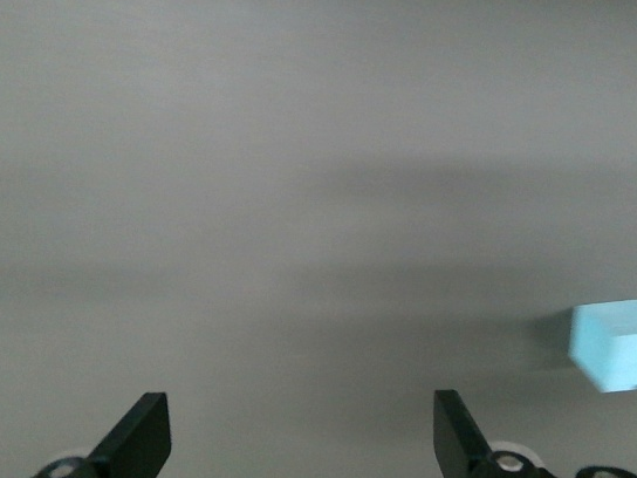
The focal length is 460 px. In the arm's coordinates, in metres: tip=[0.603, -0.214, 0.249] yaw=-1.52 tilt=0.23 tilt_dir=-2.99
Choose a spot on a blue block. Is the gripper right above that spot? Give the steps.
Blue block: at (625, 346)
Where the gripper would land: (312, 230)
Error right in the picture ≈ 0.265 m
Error up in the picture ≈ -0.094 m
Picture right, in the arm's axes = (cos(yaw), sin(yaw)) = (cos(-1.52), sin(-1.52)) = (0.051, -0.999)
Picture up, in the arm's axes = (-sin(yaw), cos(yaw)) = (0.999, 0.051)
Move = error right × picture right + error up × picture up = 0.265 × (0.051, -0.999) + (-0.094) × (0.999, 0.051) = (-0.080, -0.270) m
New position = tip + move = (0.603, -0.214) + (-0.080, -0.270) = (0.523, -0.484) m
Length of the move = √((-0.080)² + (-0.270)²) = 0.282 m
Lined up (within 0.02 m)? 0.282 ≥ 0.02, so no
